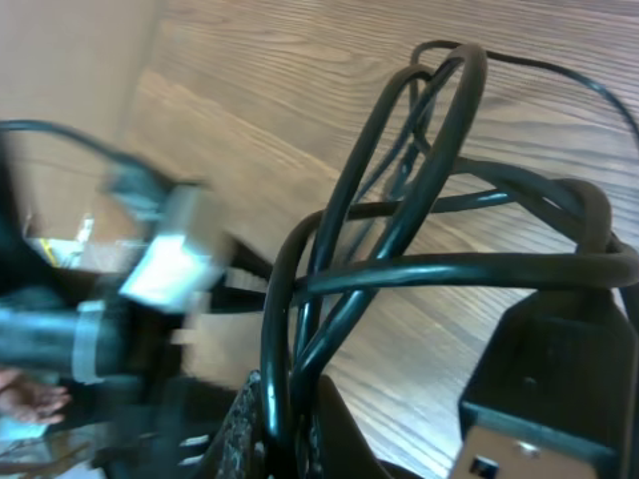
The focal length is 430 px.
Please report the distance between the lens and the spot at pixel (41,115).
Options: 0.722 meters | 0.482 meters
0.722 meters
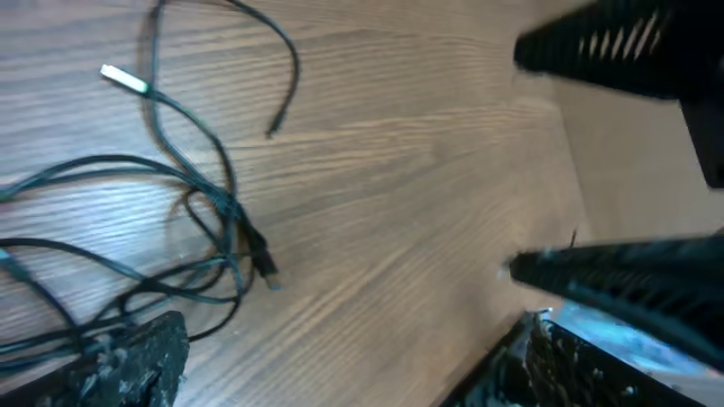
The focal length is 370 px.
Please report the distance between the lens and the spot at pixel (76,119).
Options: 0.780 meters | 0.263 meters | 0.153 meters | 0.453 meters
0.263 meters
